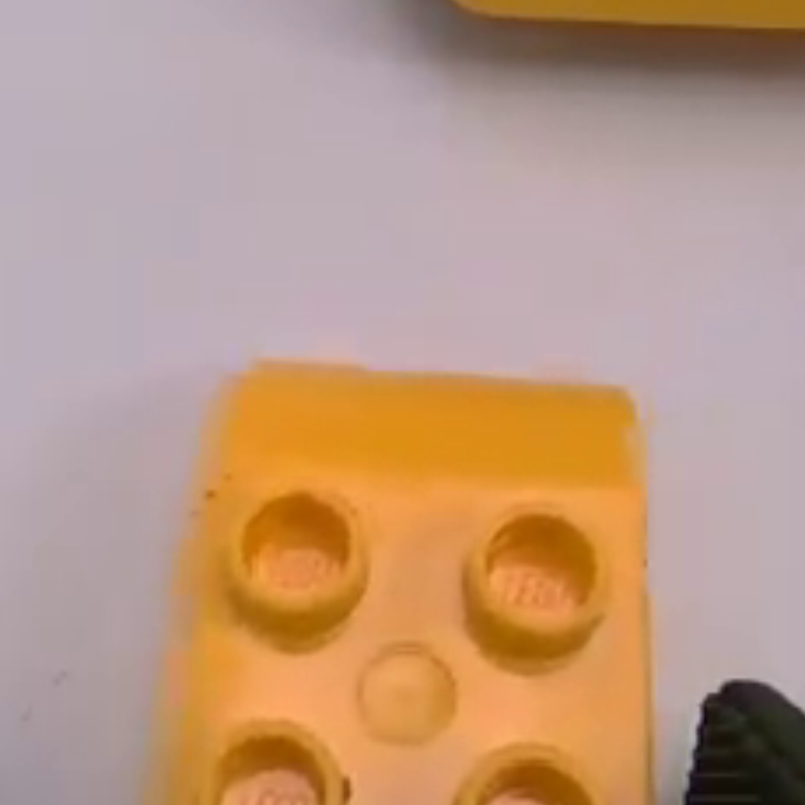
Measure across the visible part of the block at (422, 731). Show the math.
True size ≈ 3.1 cm
Edge pixels: (159, 731), (649, 731)
Size in the image = 649 - 159 = 490 px
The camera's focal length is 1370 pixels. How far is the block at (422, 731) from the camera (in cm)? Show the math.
Depth = focal length · true size / size in the image = 1370 · 3.1 / 490 = 8.7 cm
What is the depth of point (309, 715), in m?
0.09
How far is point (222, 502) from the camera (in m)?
0.10
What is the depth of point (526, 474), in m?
0.10
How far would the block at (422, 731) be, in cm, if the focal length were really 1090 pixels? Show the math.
Depth = focal length · true size / size in the image = 1090 · 3.1 / 490 = 6.9 cm
